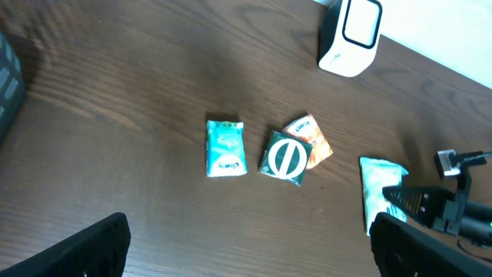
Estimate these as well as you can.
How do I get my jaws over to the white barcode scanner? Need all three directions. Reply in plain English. The three-part move needed to put the fingertips on the white barcode scanner is 168mm right, 35mm up and 373mm forward.
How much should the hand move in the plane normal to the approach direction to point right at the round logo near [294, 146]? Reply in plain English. To line the gripper up with the round logo near [294, 146] in its own frame, it should move 67mm right and 96mm down.
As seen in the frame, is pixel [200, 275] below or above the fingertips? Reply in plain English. In the frame, pixel [200, 275] is below the fingertips.
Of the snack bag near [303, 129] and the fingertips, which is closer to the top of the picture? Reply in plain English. The snack bag near [303, 129] is nearer the top of the picture than the fingertips.
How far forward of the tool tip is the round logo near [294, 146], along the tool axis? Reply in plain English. Along the gripper's pointing direction, the round logo near [294, 146] lies ahead of the fingertips by 248mm.
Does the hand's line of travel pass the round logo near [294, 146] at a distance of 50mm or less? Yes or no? no
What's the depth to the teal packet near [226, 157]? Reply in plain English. The teal packet near [226, 157] is at a depth of 330mm.
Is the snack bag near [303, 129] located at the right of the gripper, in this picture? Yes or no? yes
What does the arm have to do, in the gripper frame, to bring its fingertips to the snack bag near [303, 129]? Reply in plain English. The hand-frame displacement from the fingertips to the snack bag near [303, 129] is 85mm right, 86mm down and 285mm forward.
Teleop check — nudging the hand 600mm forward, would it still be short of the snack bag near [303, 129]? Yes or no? no
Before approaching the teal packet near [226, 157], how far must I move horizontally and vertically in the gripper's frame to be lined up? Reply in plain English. Aligning the claw with the teal packet near [226, 157] in the gripper's own frame takes 29mm left and 95mm down.
